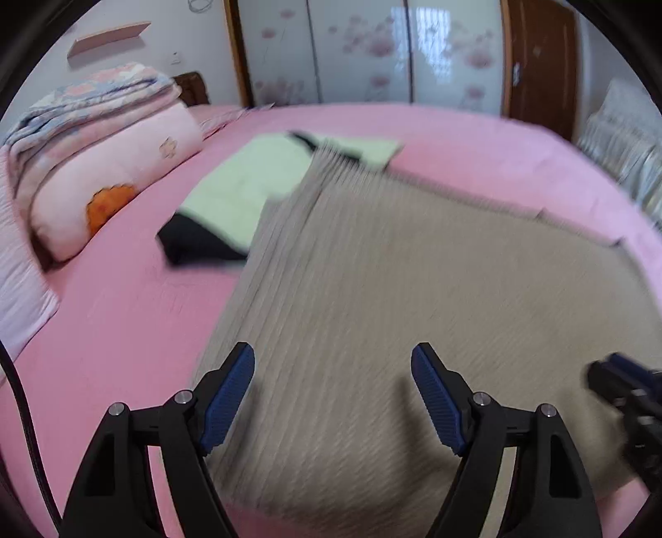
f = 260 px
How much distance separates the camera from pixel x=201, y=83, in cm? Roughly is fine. 110 centimeters
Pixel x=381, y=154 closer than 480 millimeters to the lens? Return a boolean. True
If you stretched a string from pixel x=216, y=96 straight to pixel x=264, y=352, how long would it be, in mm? 2094 millimeters
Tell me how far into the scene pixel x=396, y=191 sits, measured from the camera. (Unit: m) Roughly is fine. 0.24 meters
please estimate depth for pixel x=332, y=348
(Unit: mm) 167 millimeters
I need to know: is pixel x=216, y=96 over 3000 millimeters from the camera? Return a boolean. False
